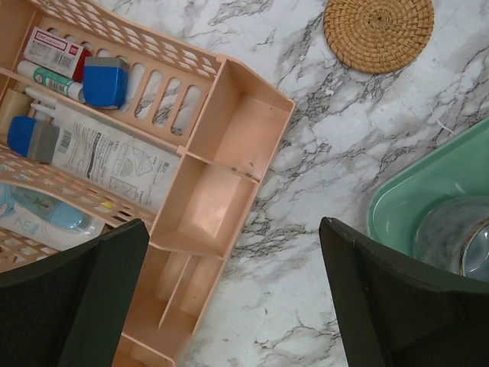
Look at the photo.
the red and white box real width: 0.037 m
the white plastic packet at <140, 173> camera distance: 0.321 m
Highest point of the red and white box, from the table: 0.018 m
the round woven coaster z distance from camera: 0.304 m
